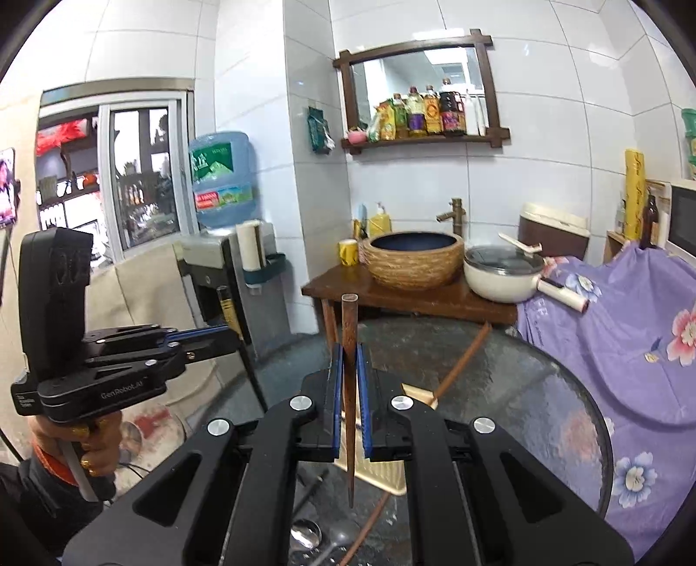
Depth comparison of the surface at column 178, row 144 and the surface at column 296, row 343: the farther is the surface at column 178, row 144.
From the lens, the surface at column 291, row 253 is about 112.3cm away.
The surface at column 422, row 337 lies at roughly 66.4cm from the camera.
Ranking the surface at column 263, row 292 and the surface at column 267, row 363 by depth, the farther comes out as the surface at column 263, row 292.
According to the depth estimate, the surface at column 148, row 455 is 40.8cm from the camera.
